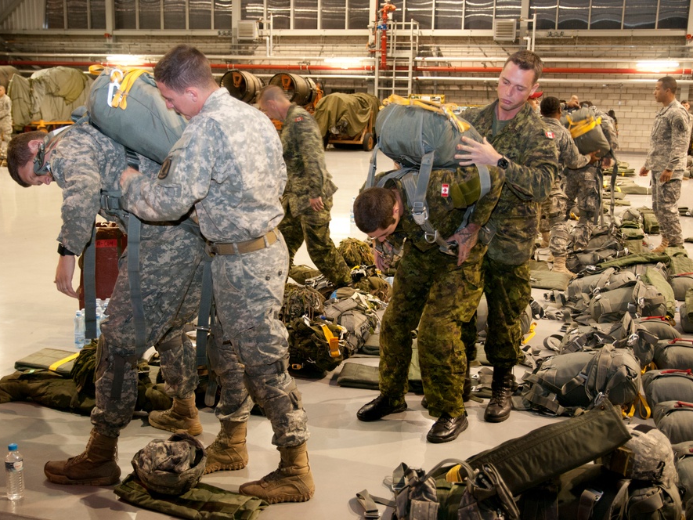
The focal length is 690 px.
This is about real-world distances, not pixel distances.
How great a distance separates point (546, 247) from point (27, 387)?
6.82 m

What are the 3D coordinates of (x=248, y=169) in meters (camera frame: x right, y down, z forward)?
(-0.42, -0.39, 2.94)

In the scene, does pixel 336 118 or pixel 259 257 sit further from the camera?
pixel 336 118

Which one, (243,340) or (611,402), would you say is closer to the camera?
(243,340)

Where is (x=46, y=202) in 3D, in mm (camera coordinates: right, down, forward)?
(-5073, -974, 11683)

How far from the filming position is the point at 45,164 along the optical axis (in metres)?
3.30

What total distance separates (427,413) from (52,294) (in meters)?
4.07

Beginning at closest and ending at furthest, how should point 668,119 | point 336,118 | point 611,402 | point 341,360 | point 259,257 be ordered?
point 259,257, point 611,402, point 341,360, point 668,119, point 336,118

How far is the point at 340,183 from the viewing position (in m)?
13.4

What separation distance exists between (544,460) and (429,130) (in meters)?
1.66

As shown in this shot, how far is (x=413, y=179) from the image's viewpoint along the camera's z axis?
352 cm

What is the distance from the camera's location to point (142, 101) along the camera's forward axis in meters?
3.18

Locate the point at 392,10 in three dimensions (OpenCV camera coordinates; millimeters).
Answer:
(1482, -7991, 21965)

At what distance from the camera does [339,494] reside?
3.31 meters

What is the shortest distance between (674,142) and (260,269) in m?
7.02

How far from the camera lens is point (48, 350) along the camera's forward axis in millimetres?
4957

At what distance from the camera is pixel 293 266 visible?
7052 mm

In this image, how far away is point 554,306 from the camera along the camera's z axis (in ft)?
21.5

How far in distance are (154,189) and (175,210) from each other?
4.8 inches

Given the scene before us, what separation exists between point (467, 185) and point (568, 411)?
170 centimetres

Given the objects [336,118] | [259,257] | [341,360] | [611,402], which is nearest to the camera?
[259,257]

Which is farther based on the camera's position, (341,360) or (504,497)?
(341,360)

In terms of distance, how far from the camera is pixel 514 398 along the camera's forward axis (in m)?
4.45
